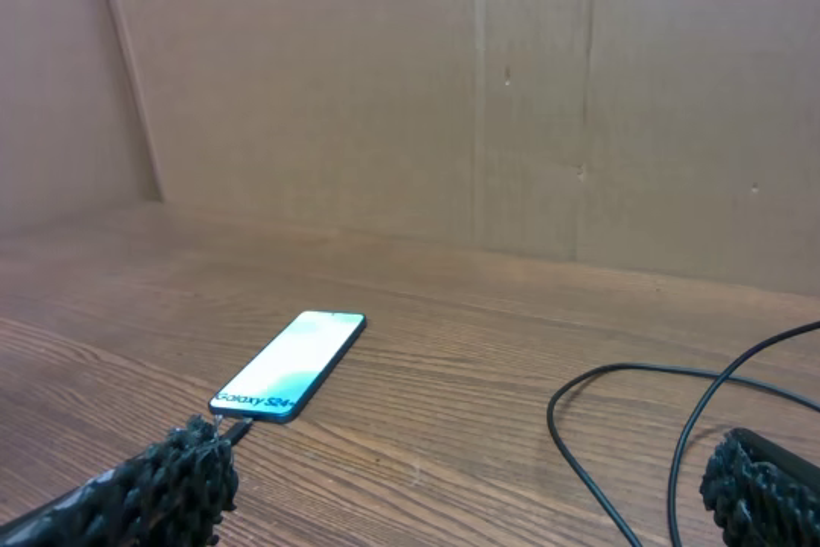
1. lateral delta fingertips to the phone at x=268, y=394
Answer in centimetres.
Left 17.6 centimetres
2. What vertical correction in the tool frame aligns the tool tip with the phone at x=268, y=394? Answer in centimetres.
Down 18.5 centimetres
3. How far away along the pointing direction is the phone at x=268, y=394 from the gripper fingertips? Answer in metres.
0.249 metres
